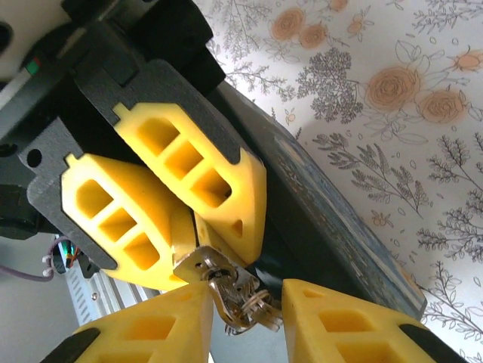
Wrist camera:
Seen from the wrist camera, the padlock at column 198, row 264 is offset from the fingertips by 1.5 centimeters to the left.
